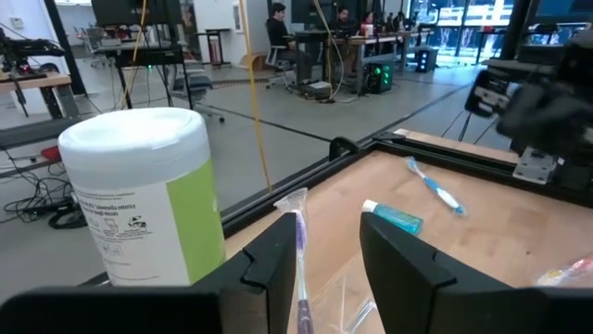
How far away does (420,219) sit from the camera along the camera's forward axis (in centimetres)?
44.0

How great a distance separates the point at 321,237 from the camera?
1.424 feet

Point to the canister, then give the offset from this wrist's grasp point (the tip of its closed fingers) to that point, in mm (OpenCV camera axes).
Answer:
(139, 194), offset (-122, -2, 99)

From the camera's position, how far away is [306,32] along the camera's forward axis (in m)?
4.64

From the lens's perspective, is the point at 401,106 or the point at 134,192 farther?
the point at 401,106

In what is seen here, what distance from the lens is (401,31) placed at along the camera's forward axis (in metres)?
5.00

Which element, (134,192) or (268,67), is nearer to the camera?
(134,192)

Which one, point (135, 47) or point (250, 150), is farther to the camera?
point (250, 150)

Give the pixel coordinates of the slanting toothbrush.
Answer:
(298,227)

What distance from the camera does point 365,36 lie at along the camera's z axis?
15.391 ft

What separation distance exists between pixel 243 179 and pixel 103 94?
3054mm

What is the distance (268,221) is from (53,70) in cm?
260.4

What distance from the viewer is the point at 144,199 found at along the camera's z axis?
212 mm

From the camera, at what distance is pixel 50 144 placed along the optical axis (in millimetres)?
2178

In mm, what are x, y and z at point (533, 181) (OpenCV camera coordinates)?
(418, 20, 529)

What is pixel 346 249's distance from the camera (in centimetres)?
41.2

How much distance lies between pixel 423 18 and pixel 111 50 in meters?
4.84

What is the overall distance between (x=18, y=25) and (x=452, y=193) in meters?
5.02

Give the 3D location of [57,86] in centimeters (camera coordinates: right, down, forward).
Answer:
(-170.4, -58.7, 209.8)
